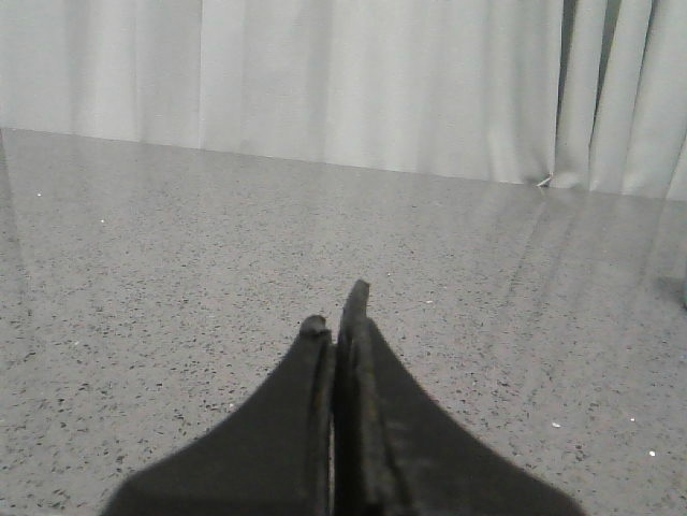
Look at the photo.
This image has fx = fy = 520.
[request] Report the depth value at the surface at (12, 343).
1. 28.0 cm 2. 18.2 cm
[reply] 1. 28.0 cm
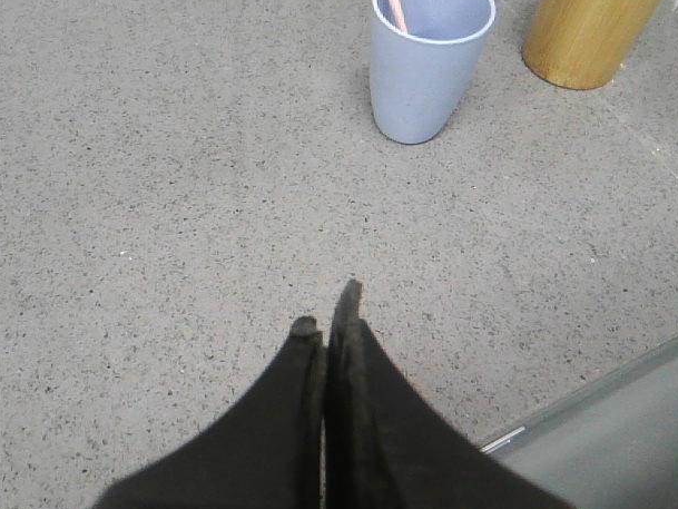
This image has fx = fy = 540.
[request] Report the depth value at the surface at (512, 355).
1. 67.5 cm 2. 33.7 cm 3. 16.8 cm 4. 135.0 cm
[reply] 2. 33.7 cm
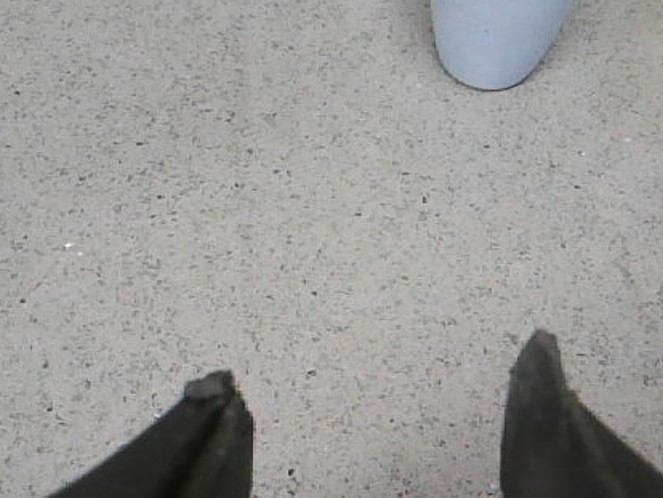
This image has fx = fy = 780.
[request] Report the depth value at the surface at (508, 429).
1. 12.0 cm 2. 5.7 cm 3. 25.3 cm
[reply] 1. 12.0 cm
